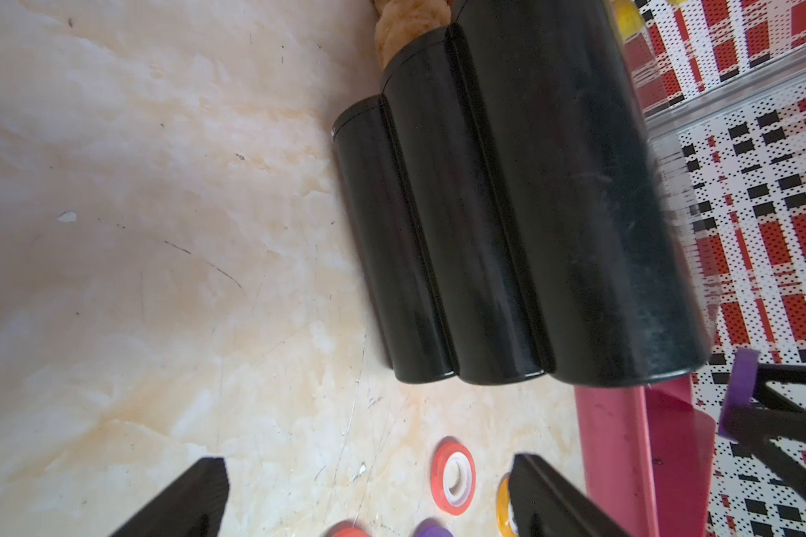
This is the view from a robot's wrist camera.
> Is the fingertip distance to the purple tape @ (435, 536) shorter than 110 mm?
no
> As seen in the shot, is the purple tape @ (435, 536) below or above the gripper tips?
below
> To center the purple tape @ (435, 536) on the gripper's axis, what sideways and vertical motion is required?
55 mm to the right, 191 mm down
